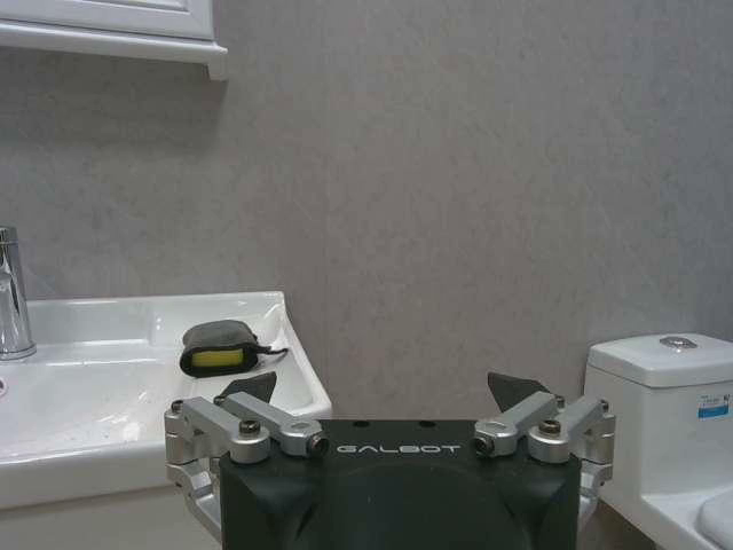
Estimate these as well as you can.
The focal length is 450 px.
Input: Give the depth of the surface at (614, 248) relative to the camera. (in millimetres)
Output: 1007mm
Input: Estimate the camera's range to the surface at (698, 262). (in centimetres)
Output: 107.3cm
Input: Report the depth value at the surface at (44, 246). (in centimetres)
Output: 71.8cm
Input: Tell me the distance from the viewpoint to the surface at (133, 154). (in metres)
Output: 0.735m
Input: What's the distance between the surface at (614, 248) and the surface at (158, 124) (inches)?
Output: 38.1in
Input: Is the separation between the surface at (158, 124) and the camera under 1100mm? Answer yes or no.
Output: yes
